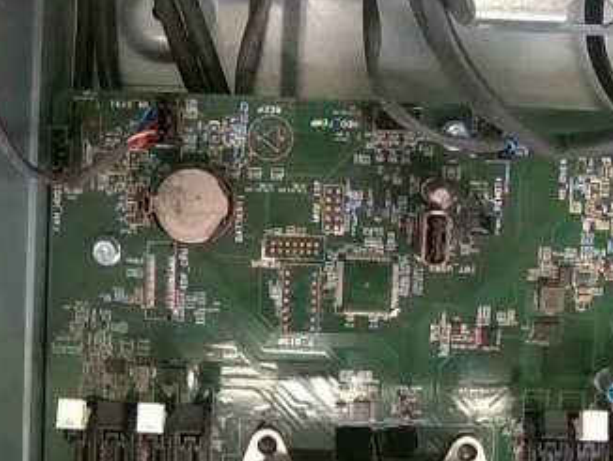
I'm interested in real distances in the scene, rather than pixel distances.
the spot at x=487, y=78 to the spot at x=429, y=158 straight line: 0.033 m.
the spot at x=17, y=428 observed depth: 0.205 m.
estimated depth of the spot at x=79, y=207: 0.208 m.
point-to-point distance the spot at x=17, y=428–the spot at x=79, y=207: 0.060 m.
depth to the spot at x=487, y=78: 0.214 m.
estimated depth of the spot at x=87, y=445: 0.209 m.
